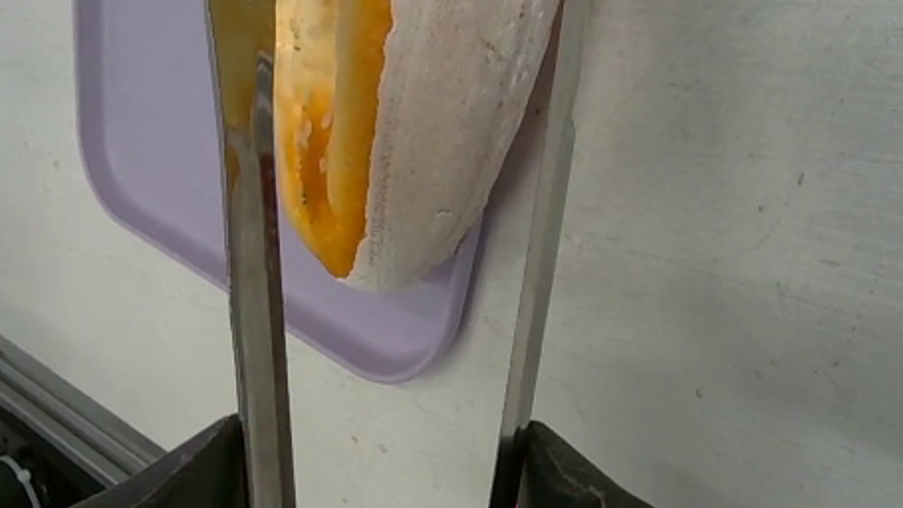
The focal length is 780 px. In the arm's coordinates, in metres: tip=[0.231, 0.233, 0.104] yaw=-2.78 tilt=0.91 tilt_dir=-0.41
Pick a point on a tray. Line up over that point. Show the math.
Tray: at (143, 78)
Going straight down, the gripper lands at: (382, 439)
Offset right in the image: about -0.222 m
Offset up in the image: about 0.072 m
Image right, in the arm's axes = (cos(yaw), sin(yaw)) = (cos(-2.78), sin(-2.78)) = (-0.935, -0.354)
Image up, in the arm's axes = (-sin(yaw), cos(yaw)) = (0.354, -0.935)
Move = offset right * image right + offset up * image up = -0.222 * (-0.935, -0.354) + 0.072 * (0.354, -0.935) = (0.233, 0.011) m
Target = tip + move = (0.231, 0.233) + (0.233, 0.011) = (0.464, 0.244) m
Distance to move = sqrt(0.233^2 + 0.011^2) = 0.233 m
Already lined up (within 0.02 m)? 0.233 >= 0.02, so no
